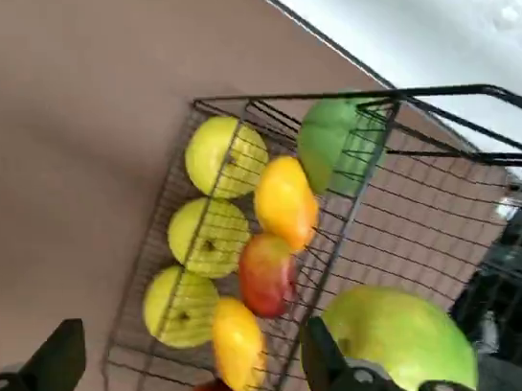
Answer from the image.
fingertips—the green apple at (241, 164) distance in millimeters? Format: JSON
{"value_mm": 335}
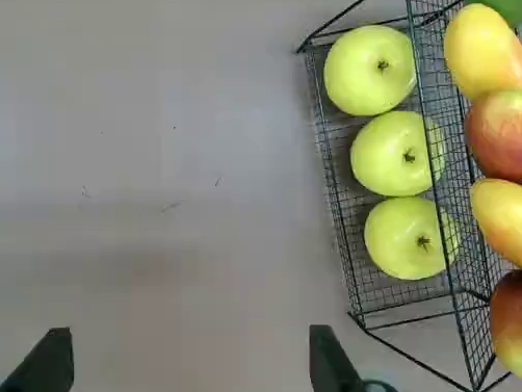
fingertips—the green apple at (368, 67) distance in millimeters? Format: JSON
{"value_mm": 414}
